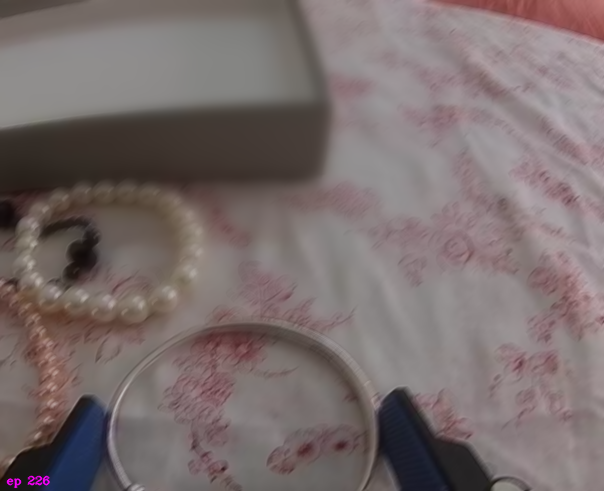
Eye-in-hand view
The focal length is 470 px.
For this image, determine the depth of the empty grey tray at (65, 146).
around 155 millimetres
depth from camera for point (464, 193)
around 189 millimetres
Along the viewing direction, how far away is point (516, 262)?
around 165 millimetres
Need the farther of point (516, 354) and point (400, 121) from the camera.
point (400, 121)
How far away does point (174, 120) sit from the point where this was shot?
around 156 millimetres
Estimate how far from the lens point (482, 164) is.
around 205 millimetres
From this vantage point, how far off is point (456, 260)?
around 163 millimetres
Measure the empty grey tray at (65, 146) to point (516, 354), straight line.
around 174 millimetres
